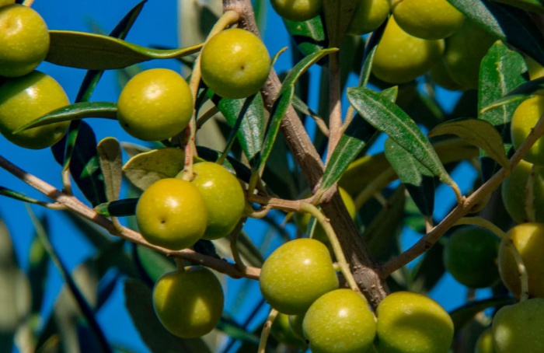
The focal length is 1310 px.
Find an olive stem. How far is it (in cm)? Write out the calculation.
Location: (333, 243)
Edge pixels: (309, 203), (363, 297)
Span in the image = sqrt((363 - 309)**2 + (297 - 203)**2) = 108 px
Real span ~ 3.0 cm
Distance from the camera = focal length * real span / span in the image = 1310 * 3.0 / 108 = 36.4 cm
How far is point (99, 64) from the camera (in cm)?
39.5
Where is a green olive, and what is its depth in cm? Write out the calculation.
Location: (297, 275)
Edge pixels: (267, 301), (328, 249)
Span in the image = sqrt((328 - 267)**2 + (301 - 249)**2) = 80 px
Real span ~ 2.2 cm
Distance from the camera = focal length * real span / span in the image = 1310 * 2.2 / 80 = 36.0 cm
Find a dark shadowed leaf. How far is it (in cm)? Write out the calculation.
Location: (103, 50)
Edge pixels: (49, 49), (195, 52)
Span in the image = sqrt((195 - 49)**2 + (52 - 49)**2) = 146 px
Real span ~ 4.3 cm
Distance from the camera = focal length * real span / span in the image = 1310 * 4.3 / 146 = 38.6 cm
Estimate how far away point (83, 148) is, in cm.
44.1
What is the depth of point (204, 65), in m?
0.36
